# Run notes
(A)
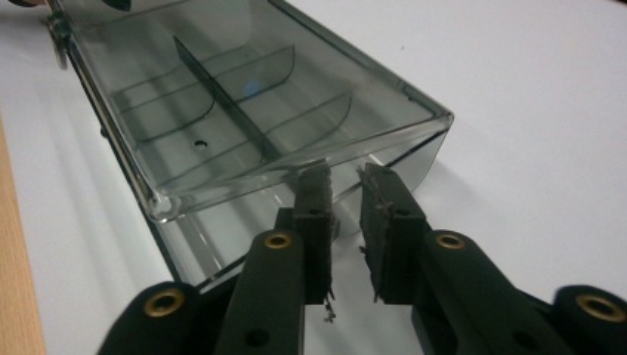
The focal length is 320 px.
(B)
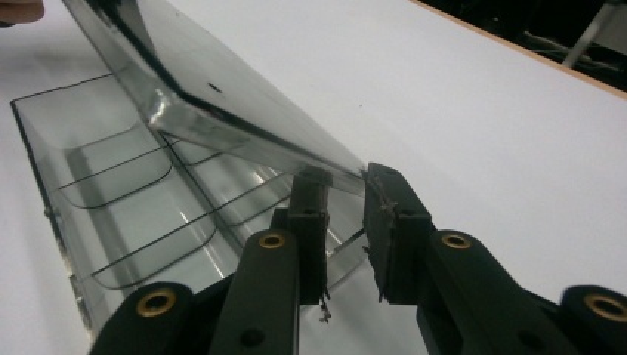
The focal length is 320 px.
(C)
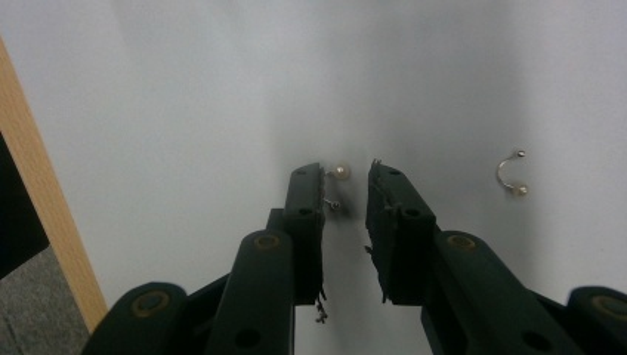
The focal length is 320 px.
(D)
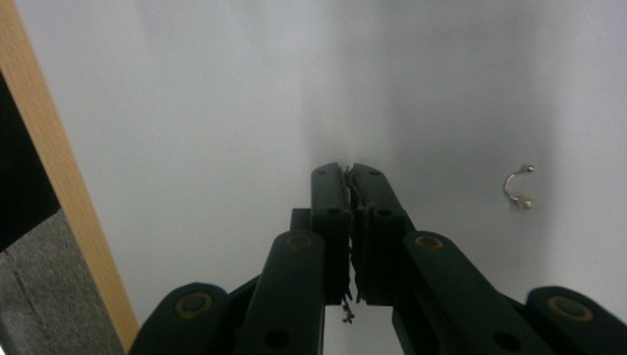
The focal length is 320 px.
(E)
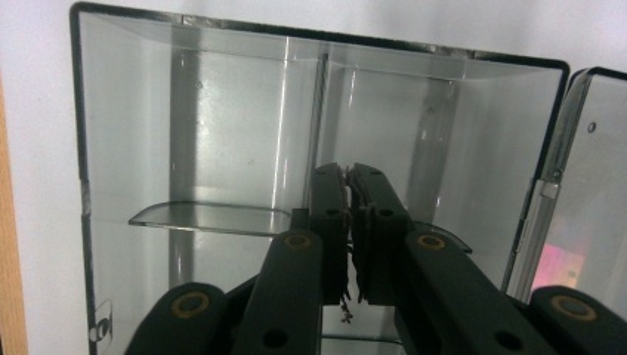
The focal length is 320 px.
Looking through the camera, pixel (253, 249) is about 5.3 in away.
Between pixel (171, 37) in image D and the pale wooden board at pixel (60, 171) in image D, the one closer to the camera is pixel (171, 37) in image D.
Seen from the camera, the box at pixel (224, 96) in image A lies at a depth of 7.7 in.
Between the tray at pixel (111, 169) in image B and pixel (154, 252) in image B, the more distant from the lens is the tray at pixel (111, 169) in image B.
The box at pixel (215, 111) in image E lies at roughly 4.8 in from the camera.
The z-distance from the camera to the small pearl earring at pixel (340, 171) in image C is 4.4 in.
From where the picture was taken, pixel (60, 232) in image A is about 6.1 in away.
